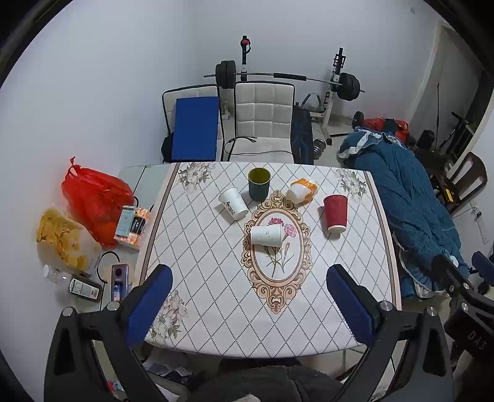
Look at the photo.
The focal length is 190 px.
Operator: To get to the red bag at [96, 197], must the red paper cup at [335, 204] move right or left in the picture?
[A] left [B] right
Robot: [A]
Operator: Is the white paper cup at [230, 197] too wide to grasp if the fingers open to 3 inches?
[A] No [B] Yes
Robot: [A]
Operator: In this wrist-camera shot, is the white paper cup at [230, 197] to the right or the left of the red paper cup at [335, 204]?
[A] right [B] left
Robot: [B]
